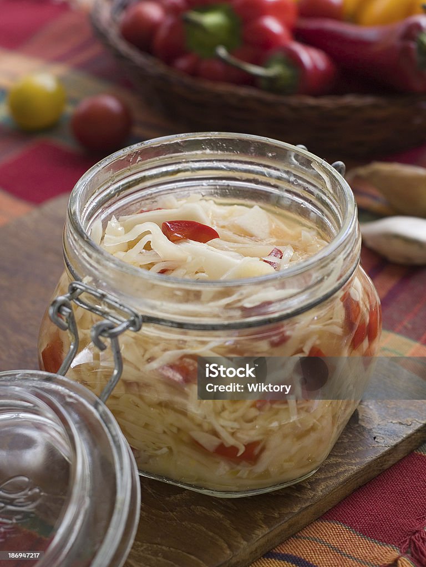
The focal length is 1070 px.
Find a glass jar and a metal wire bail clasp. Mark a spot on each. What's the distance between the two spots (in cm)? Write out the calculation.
Glass jar: at (217, 314), depth ≈ 29.8 cm
Metal wire bail clasp: at (99, 330), depth ≈ 29.7 cm
Offset across the image ≈ 3.3 cm
Depth offset = 29.8 - 29.7 = 0.1 cm
Total distance = √(offset across the image² + depth offset²) = √(3.3² + 0.1²) = 3.3 cm
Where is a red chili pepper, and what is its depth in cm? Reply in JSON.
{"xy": [290, 70], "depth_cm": 51.2}
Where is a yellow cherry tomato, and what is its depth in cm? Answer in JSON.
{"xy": [37, 101], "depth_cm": 57.2}
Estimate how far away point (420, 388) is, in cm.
36.8
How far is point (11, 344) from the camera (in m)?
0.386
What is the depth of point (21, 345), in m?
0.386
